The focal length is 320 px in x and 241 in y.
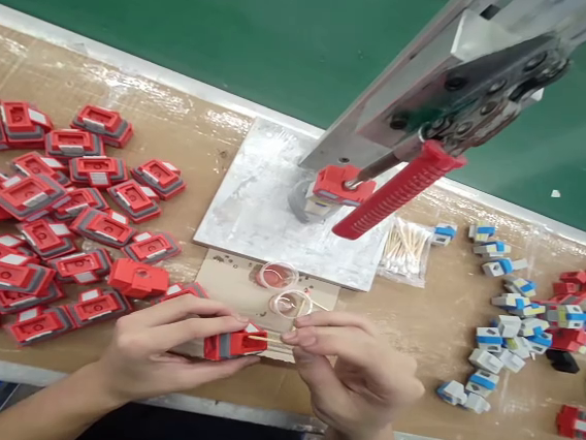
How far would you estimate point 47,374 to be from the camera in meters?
0.225

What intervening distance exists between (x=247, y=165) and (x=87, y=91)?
0.598 feet

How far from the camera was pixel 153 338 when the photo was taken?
0.600ft

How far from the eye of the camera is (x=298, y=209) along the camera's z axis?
351 mm

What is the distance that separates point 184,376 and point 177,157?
0.276 m

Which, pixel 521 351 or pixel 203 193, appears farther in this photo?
pixel 521 351

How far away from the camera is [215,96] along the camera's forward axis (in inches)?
15.15

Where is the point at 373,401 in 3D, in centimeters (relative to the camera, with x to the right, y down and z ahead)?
(4.9, 14.5, 18.0)

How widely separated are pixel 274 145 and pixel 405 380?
0.310 meters

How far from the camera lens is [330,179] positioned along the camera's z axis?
0.922 ft

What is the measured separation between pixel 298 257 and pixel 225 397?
0.650ft

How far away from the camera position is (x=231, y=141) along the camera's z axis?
1.201 feet

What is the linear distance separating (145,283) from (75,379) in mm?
112

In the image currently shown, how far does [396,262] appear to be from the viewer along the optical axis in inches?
15.07

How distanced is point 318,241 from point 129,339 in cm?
22.3

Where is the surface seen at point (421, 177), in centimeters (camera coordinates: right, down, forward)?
(6.6, -2.8, 19.0)

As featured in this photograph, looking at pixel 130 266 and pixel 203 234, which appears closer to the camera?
pixel 130 266

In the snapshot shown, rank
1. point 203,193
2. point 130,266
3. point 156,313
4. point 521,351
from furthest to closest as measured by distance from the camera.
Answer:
point 521,351, point 203,193, point 130,266, point 156,313

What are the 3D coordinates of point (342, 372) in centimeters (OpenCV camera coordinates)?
(3.3, 13.1, 19.6)

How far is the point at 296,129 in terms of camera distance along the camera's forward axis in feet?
1.305

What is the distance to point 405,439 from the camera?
0.324 metres

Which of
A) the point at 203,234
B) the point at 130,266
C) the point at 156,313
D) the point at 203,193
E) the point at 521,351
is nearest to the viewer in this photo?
the point at 156,313

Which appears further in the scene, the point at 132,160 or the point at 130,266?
the point at 132,160
